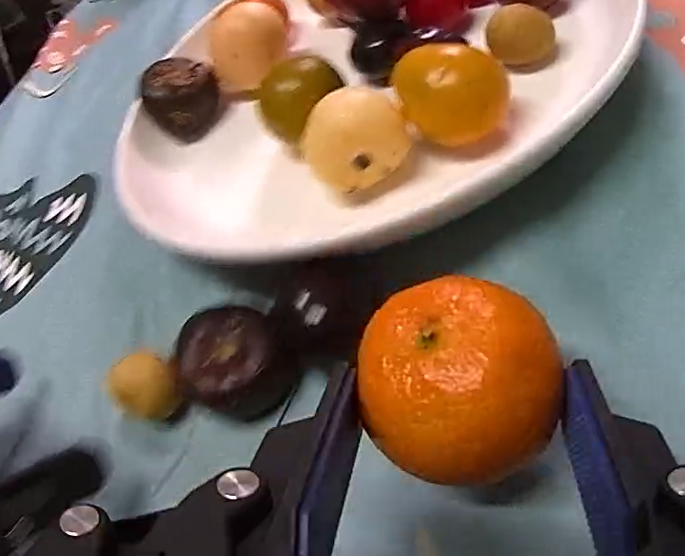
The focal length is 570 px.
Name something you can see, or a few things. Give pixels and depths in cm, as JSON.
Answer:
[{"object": "orange mandarin", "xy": [460, 377], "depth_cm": 9.9}, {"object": "small yellow fruit", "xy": [143, 382], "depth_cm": 18.8}, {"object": "white oval plate", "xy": [216, 203], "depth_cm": 24.5}]

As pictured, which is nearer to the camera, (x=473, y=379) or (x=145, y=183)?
(x=473, y=379)

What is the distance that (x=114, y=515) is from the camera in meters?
0.181

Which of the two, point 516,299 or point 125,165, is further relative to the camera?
point 125,165

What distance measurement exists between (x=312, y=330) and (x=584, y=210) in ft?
0.316

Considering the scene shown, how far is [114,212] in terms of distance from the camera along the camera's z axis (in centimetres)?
29.3

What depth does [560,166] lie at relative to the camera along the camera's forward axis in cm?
18.6

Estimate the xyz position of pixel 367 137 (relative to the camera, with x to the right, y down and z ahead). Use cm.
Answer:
(0.8, -4.8, 18.9)

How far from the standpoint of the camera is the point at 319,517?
8.2 cm

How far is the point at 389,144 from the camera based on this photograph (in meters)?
0.190

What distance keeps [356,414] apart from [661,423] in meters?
0.080

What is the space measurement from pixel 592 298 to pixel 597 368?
0.023 metres

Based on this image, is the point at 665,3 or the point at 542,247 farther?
the point at 665,3

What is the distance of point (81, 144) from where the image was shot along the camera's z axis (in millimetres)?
371

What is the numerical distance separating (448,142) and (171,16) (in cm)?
37.1

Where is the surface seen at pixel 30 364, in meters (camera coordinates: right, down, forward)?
(-0.160, 0.045, 0.253)

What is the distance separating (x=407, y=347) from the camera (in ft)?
0.353

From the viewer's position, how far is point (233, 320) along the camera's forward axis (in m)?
0.183
